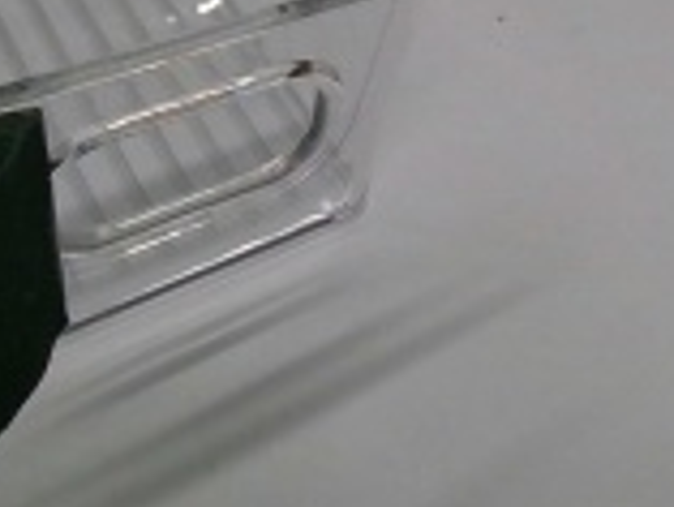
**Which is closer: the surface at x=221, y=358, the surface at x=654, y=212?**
surface at x=221, y=358

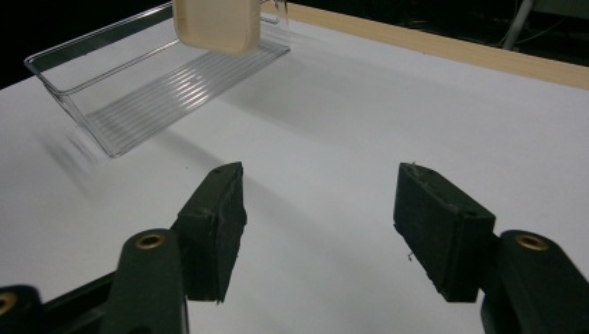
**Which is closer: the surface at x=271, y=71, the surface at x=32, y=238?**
surface at x=32, y=238

